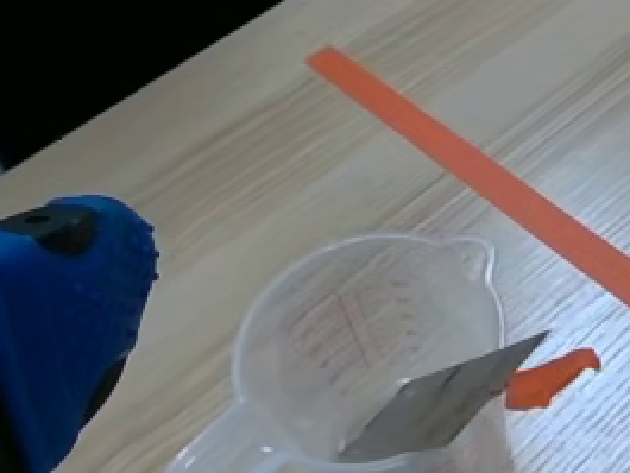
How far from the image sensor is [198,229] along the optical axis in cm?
49.4

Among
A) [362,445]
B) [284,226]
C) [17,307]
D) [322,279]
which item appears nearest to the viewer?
[17,307]

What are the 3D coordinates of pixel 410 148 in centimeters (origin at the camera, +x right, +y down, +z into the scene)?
(5.0, -4.6, 49.1)

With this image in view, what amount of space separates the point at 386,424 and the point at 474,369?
3.24 inches

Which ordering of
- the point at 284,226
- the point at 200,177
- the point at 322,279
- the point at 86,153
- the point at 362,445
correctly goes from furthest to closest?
the point at 86,153, the point at 200,177, the point at 284,226, the point at 362,445, the point at 322,279

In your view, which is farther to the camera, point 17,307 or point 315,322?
point 315,322

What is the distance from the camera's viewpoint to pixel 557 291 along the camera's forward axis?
16.07 inches

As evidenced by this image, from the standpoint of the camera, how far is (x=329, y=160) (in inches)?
19.74

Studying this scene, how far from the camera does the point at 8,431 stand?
97mm

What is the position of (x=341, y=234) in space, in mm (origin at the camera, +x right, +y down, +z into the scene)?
(14, -1, 466)

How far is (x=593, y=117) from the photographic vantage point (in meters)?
0.471

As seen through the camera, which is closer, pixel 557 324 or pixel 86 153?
pixel 557 324

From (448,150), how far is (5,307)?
0.406m

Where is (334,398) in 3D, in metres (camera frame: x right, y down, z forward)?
(0.008, 0.065, 0.382)

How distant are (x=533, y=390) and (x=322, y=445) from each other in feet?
0.291

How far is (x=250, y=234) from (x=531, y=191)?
143mm

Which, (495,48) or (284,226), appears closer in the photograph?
(284,226)

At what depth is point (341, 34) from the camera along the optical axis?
1.874ft

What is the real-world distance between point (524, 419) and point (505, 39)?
0.805 feet

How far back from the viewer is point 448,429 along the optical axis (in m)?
0.304

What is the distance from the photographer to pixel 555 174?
1.483 feet

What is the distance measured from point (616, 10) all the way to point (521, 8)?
0.057 metres

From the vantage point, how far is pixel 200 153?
0.533 meters
